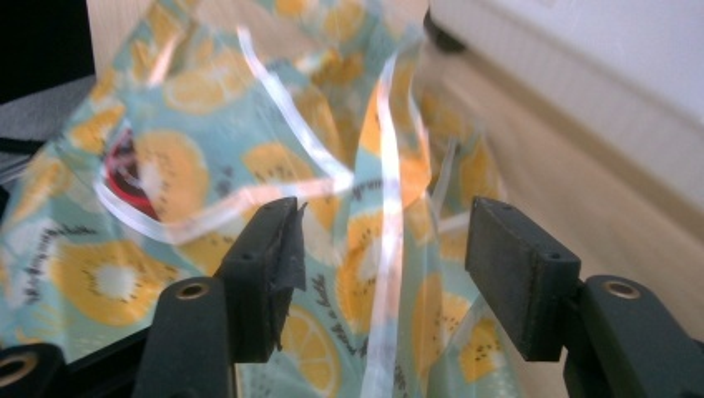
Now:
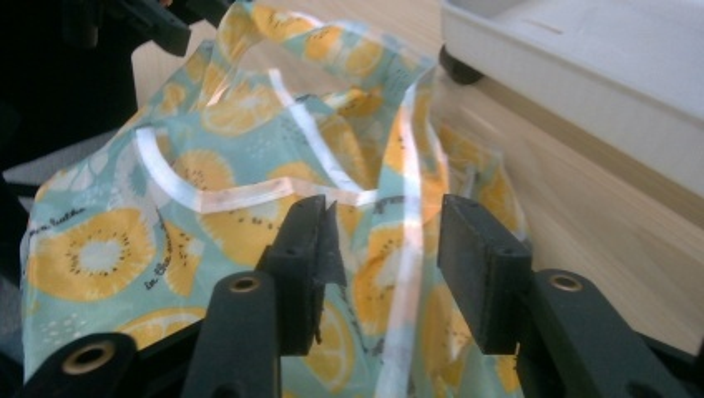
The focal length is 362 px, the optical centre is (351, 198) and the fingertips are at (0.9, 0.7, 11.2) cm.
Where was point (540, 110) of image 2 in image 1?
[526, 86]
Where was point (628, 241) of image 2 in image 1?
[599, 229]
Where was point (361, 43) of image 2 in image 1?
[340, 4]
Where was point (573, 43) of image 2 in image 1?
[565, 17]
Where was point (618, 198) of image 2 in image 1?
[595, 184]
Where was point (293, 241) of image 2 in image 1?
[250, 245]
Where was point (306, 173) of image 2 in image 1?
[284, 153]
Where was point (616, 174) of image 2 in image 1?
[596, 159]
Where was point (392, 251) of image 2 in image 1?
[372, 241]
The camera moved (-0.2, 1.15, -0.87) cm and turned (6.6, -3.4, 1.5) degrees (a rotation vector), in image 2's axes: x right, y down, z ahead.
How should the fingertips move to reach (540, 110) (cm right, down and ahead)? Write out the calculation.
In image 1: (526, 86)
Lens distortion: small
Corrected for the turn = (526, 86) rotated by (-6.6, 3.4, -1.5) degrees = (545, 123)
Parallax in y = 123 - 110 = 13 px
Pixels from centre = 123 - 198 = -75 px
Depth = (focal length · move down - pixels from centre · move ahead) / parallax = (362 · 1.15 - (-75) · (-0.87)) / 13 = (416.3 - 65.25) / 13 = 351.05 / 13 = 27.0 cm
Right of the camera ≈ 14.2 cm
Down from the camera ≈ -6.7 cm
From the fingertips = (right, down, depth) - fingertips = (14.2, -6.7, 27.0) - (0.9, 0.7, 11.2) = (13.3, -7.4, 15.8) cm
Between the fingers? no
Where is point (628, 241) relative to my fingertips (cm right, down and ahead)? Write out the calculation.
In image 1: (599, 229)
Lens distortion: small
Corrected for the turn = (599, 229) rotated by (-6.6, 3.4, -1.5) degrees = (638, 267)
Parallax in y = 267 - 241 = 26 px
Pixels from centre = 267 - 198 = 69 px
Depth = (focal length · move down - pixels from centre · move ahead) / parallax = (362 · 1.15 - 69 · (-0.87)) / 26 = (416.3 - (-60.03)) / 26 = 476.33 / 26 = 18.3 cm
Right of the camera ≈ 14.2 cm
Down from the camera ≈ 2.2 cm
From the fingertips = (right, down, depth) - fingertips = (14.2, 2.2, 18.3) - (0.9, 0.7, 11.2) = (13.3, 1.5, 7.1) cm
Between the fingers? no
